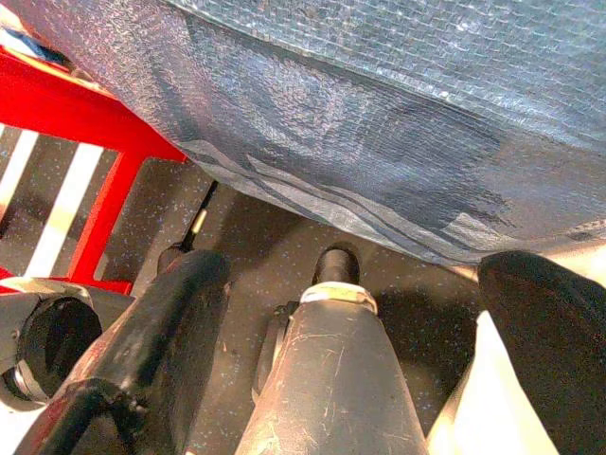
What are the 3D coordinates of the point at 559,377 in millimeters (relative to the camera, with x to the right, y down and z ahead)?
(50, 30, 74)

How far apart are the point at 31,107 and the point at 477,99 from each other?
455mm

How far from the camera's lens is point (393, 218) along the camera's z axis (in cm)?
25.2

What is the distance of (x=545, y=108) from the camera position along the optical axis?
105 mm

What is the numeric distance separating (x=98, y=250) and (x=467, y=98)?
1.916 feet

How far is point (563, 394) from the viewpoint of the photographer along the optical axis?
0.07 meters

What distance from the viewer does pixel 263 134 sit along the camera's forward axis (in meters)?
0.20

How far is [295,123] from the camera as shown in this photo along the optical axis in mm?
175

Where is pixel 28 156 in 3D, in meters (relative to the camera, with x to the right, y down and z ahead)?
(-0.506, -0.123, 0.708)

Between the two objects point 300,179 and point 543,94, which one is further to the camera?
point 300,179

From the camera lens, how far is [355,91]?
13.3 centimetres

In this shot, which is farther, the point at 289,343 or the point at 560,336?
the point at 289,343

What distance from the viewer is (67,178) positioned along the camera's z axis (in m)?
0.70

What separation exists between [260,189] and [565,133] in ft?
0.90

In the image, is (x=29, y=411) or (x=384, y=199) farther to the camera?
(x=29, y=411)

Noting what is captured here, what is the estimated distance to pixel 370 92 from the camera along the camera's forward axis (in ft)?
0.43

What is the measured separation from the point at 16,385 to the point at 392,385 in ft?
1.00
